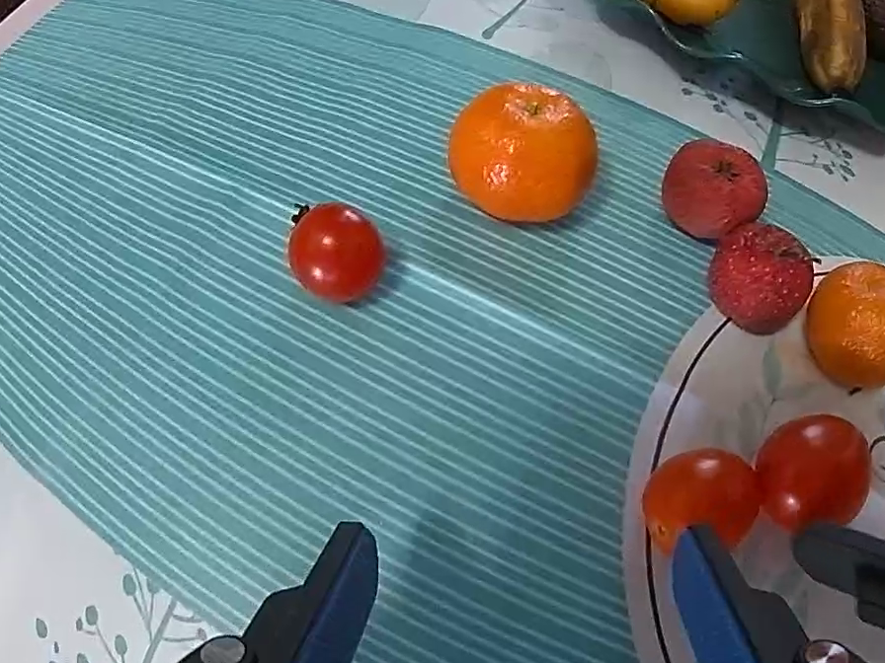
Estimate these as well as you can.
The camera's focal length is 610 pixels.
Sliding the banana over to the teal-striped cloth at (x=78, y=241) would move it in the image in this vertical direction: down.
To be horizontally centred in the photo, the teal-striped cloth at (x=78, y=241) would need to move right.
Measured along the camera's axes, the move that sends the teal-striped cloth at (x=78, y=241) to where the small orange fruit at (x=522, y=148) is comes to 160 millimeters right, 14 millimeters up and 12 millimeters back.
In this photo, the way the banana must go, left or right, to reach the teal-striped cloth at (x=78, y=241) is left.
